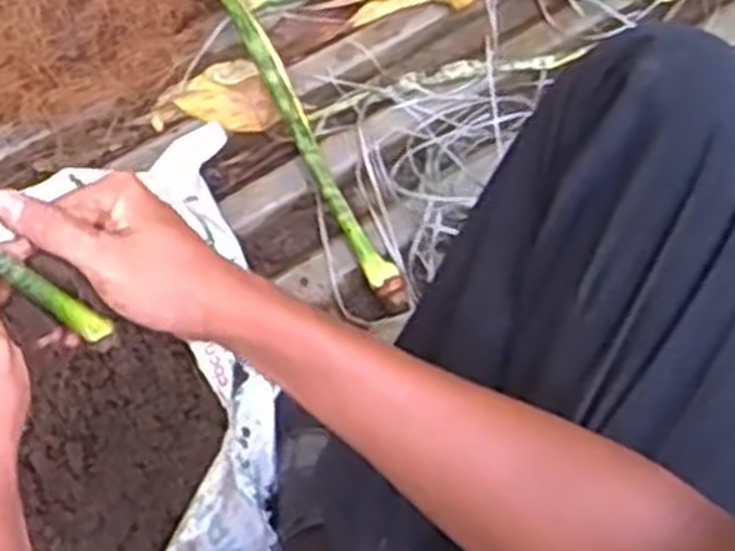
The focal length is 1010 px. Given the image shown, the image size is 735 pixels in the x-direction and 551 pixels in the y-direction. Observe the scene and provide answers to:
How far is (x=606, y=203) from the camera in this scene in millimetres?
533

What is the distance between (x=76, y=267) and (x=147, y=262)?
3.5 centimetres

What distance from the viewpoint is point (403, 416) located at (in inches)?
19.83

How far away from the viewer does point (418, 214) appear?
2.844ft

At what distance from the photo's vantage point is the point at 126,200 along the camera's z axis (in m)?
0.51

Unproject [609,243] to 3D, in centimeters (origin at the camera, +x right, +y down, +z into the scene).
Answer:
(12.3, -1.8, 53.1)

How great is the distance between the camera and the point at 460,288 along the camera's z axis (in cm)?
59.7

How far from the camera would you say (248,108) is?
88.5cm

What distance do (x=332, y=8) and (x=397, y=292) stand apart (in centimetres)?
28.1

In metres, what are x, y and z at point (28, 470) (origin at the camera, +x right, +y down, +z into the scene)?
(-0.245, 0.140, 0.725)

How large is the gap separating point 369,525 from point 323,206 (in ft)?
0.97

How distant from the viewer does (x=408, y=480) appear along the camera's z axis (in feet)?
1.68

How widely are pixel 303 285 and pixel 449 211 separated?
0.455ft

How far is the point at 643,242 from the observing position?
20.52 inches

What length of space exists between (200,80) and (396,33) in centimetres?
19.4

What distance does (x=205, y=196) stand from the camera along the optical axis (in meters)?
0.80

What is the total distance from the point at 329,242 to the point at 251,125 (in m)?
0.13

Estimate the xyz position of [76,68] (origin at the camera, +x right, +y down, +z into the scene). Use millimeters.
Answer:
(-253, -179, 844)
